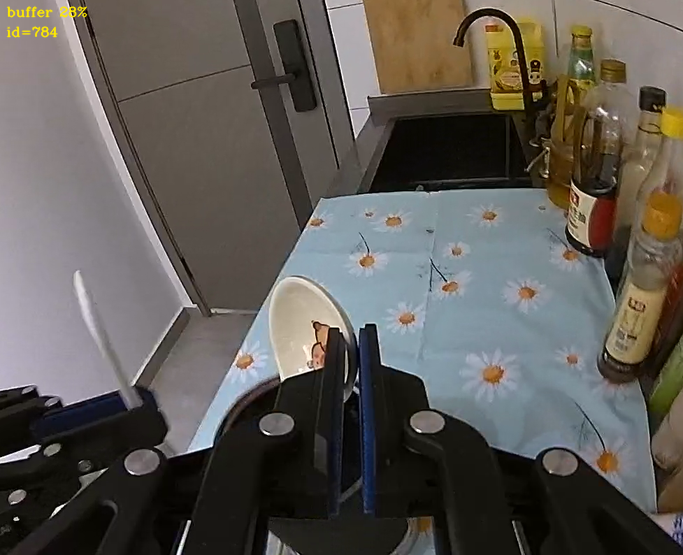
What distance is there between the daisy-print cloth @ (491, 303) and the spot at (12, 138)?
1459mm
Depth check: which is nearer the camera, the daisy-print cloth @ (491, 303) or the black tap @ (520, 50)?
the daisy-print cloth
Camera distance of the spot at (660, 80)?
366mm
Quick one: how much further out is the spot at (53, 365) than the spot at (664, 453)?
995mm
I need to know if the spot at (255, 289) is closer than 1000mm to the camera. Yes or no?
no
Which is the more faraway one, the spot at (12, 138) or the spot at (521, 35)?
the spot at (12, 138)
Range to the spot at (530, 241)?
574mm
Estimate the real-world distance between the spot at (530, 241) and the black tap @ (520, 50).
522mm
